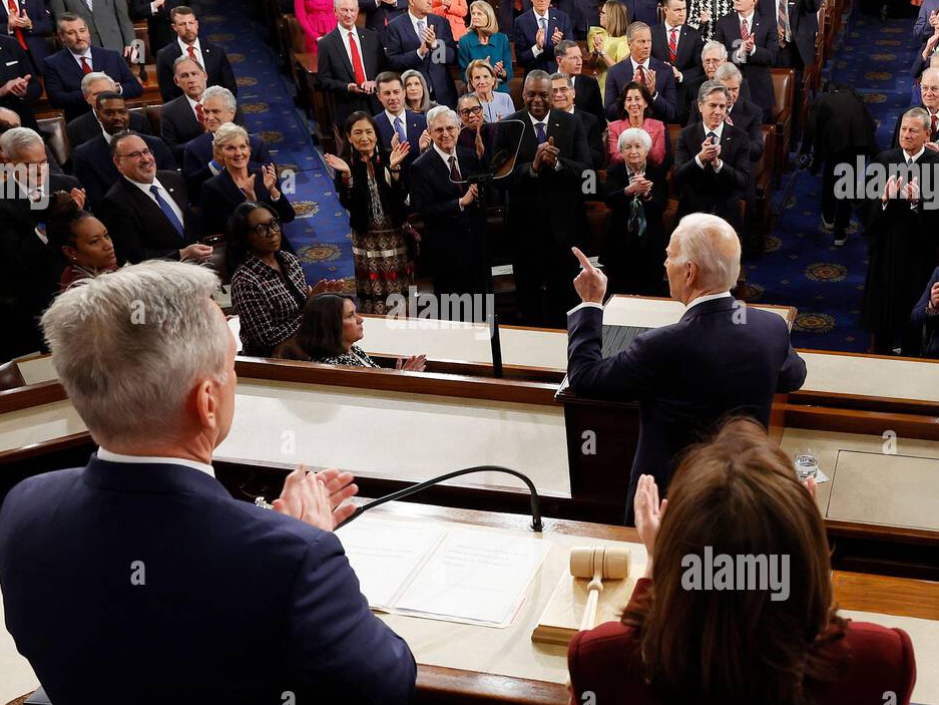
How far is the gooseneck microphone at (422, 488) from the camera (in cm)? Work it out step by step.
Edge pixels: (339, 524), (543, 527)
True size across the view ≈ 38.4 cm
Size in the image = √((543 − 339)² + (527 − 524)²) = 204 px
Focal length ≈ 1070 px
Depth = focal length × true size / size in the image = 1070 × 38.4 / 204 = 201.4 cm
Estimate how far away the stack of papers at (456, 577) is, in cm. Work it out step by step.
Edge pixels: (337, 534), (542, 564)
True size across the view ≈ 38.3 cm
Size in the image = √((542 − 337)² + (564 − 534)²) = 207 px
Depth = focal length × true size / size in the image = 1070 × 38.3 / 207 = 198.0 cm
